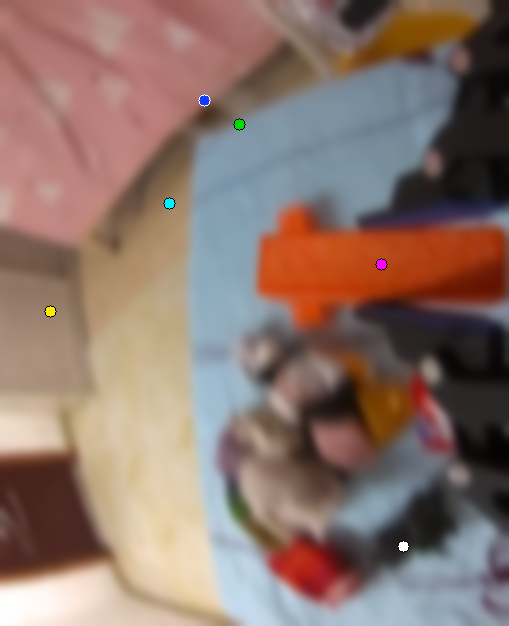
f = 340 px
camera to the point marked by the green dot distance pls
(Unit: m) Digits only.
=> 0.34
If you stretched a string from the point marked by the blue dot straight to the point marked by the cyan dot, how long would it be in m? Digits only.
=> 0.60
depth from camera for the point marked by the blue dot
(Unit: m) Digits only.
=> 1.19
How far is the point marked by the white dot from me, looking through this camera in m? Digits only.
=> 0.18
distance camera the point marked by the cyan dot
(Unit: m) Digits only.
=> 1.66
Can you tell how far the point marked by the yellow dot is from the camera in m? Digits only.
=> 2.01
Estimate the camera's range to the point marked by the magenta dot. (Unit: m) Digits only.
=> 0.10
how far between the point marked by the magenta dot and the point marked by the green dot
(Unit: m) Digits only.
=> 0.31
